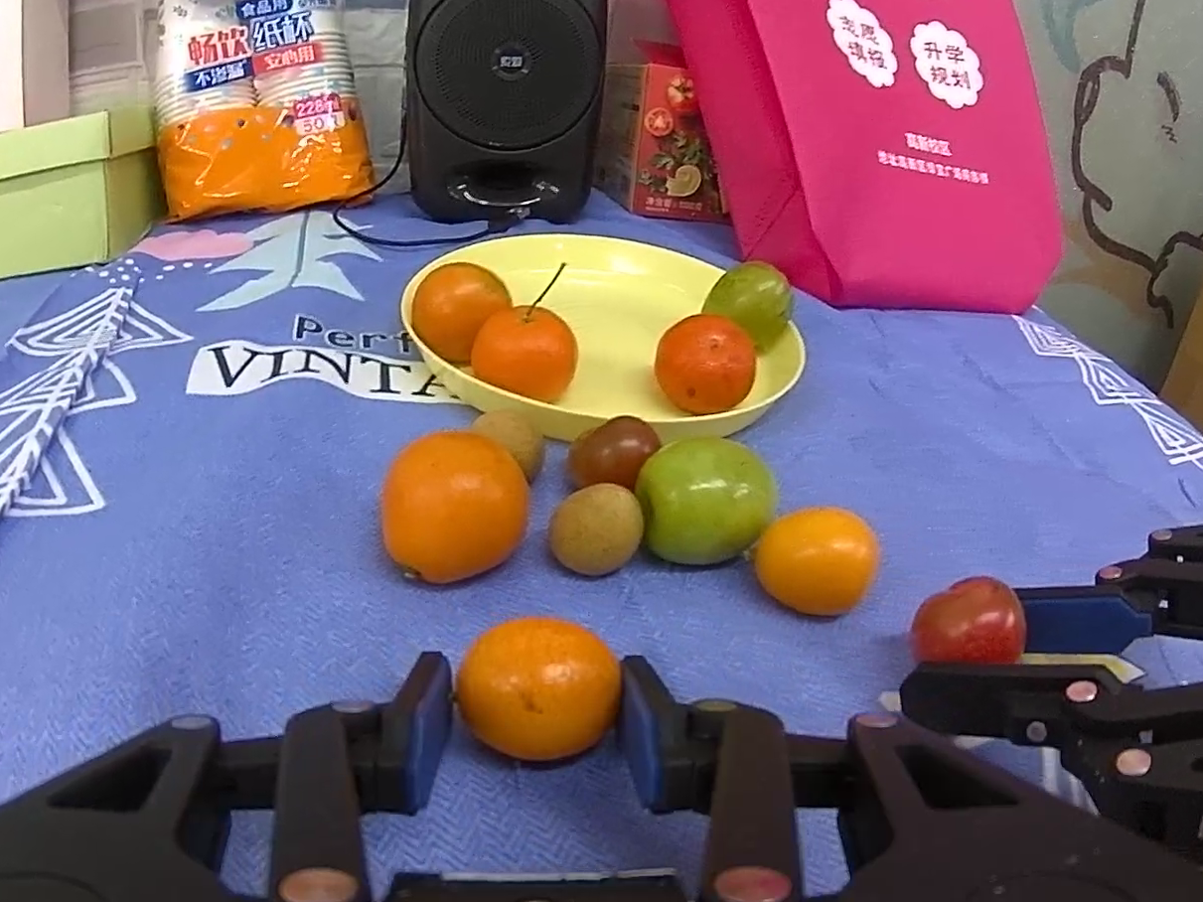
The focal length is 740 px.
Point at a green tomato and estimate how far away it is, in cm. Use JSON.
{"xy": [706, 499], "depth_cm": 20.6}
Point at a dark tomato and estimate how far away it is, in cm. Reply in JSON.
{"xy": [612, 451], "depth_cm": 23.3}
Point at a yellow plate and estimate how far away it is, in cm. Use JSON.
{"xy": [625, 285], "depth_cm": 39.5}
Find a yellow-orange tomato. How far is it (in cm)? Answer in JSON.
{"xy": [816, 560], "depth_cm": 19.4}
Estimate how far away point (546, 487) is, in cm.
25.1
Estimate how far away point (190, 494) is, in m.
0.224
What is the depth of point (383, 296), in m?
0.366
